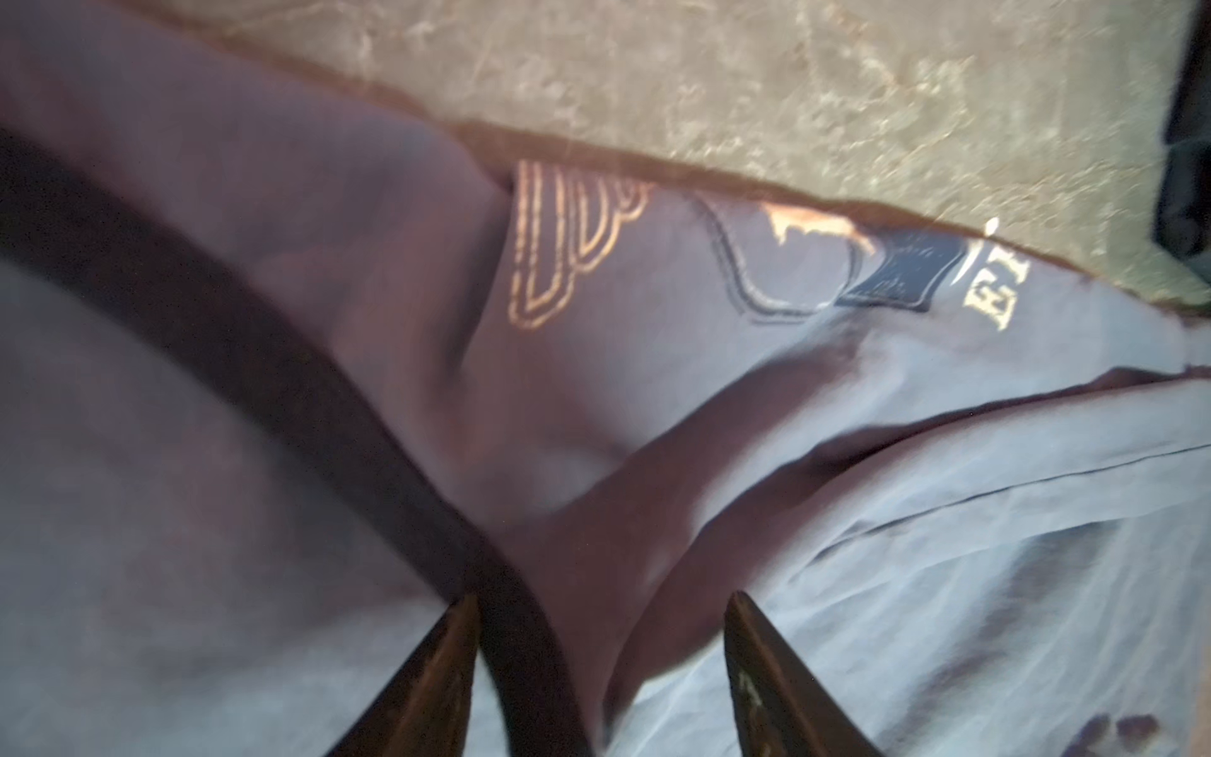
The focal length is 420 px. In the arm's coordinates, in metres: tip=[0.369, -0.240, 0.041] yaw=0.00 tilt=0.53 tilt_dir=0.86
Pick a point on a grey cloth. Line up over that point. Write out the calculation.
Grey cloth: at (910, 424)
Spot straight below the gripper: (568, 557)
Gap right in the picture ≈ 0.115 m
Gap up in the picture ≈ 0.030 m
Picture right, in the arm's axes = (cos(yaw), sin(yaw)) = (cos(0.00), sin(0.00)) = (1.000, 0.000)
Picture up, in the arm's axes = (-sin(yaw), cos(yaw)) = (0.000, 1.000)
Move = gap right × picture right + gap up × picture up = 0.115 × (1.000, 0.000) + 0.030 × (0.000, 1.000) = (0.115, 0.030) m
Target = tip + move = (0.369, -0.240) + (0.115, 0.030) = (0.484, -0.210) m
Length of the move = √(0.115² + 0.030²) = 0.119 m
Lined up before moving (within 0.02 m)? 0.119 ≥ 0.02, so no
